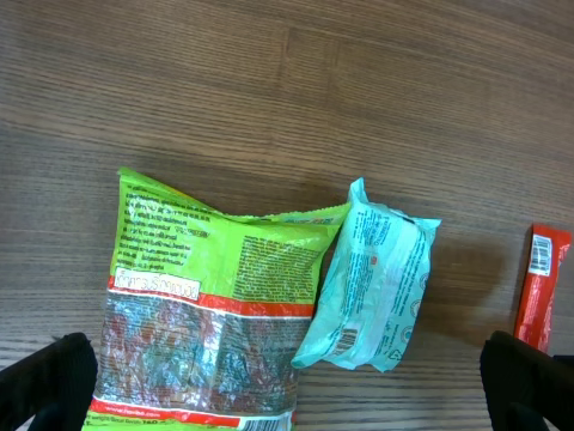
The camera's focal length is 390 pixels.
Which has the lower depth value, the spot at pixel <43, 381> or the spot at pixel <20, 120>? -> the spot at pixel <43, 381>
